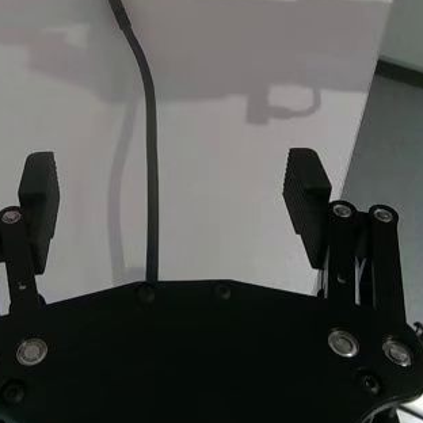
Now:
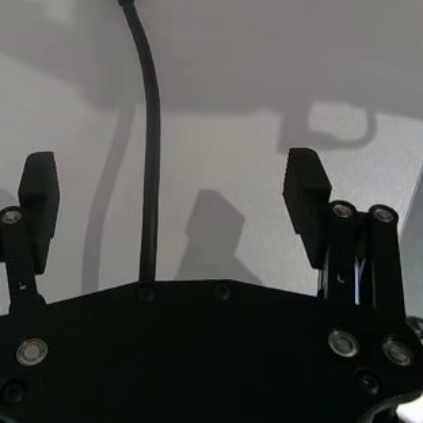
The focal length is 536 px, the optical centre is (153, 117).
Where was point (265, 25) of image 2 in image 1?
[230, 34]
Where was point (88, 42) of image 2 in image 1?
[99, 57]
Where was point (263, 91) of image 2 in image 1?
[232, 81]
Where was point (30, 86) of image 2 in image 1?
[59, 91]
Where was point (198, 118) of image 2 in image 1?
[185, 104]
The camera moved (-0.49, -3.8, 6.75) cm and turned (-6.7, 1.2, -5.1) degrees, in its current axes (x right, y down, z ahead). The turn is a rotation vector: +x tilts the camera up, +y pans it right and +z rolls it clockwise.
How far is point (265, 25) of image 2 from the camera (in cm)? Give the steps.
Match in image 1: (230, 34)
Lens distortion: small
Corrected for the turn = (230, 34) rotated by (6.7, -1.2, 5.1) degrees = (230, -24)
Parallax in y = -24 - 25 = -49 px
Pixels from centre = -24 - 117 = -141 px
Depth = (focal length * move down - pixels from centre * move ahead) / parallax = (536 * (-3.8) - (-141) * 6.75) / (-49) = (-2036.8 - (-951.75)) / (-49) = -1085.05 / (-49) = 22.1 cm
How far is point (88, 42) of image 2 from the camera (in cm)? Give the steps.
Match in image 1: (99, 57)
Lens distortion: small
Corrected for the turn = (99, 57) rotated by (6.7, -1.2, 5.1) degrees = (95, -13)
Parallax in y = -13 - 42 = -55 px
Pixels from centre = -13 - 117 = -130 px
Depth = (focal length * move down - pixels from centre * move ahead) / parallax = (536 * (-3.8) - (-130) * 6.75) / (-55) = (-2036.8 - (-877.5)) / (-55) = -1159.3 / (-55) = 21.1 cm
